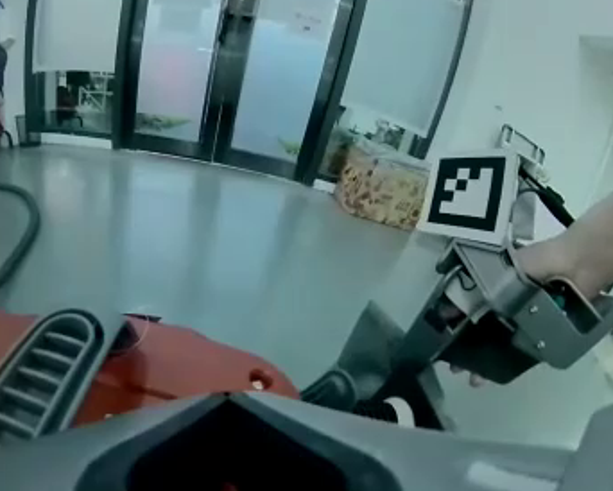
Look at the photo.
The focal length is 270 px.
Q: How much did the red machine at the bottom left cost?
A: Can't tell from the photo.
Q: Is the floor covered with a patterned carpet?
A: No, the floor is smooth, plain and grey.
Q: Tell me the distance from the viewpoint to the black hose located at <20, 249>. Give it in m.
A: 0.55
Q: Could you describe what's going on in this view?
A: This is an indoor space with a smooth, shiny grey floor and dark-framed glass doors at the back. A red object with a ridged grey part sits in the foreground, and a person's arm reaches in from the right beside a grey device carrying a black-and-white square marker. A speckled tan box-like object stands by the wall near the doors.
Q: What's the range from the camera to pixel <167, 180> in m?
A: 1.47
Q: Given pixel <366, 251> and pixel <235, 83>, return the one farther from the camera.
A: pixel <235, 83>
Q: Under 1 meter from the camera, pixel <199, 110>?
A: Nope.
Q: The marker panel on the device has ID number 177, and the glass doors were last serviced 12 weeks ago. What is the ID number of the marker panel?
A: The marker panel's ID number is 177.
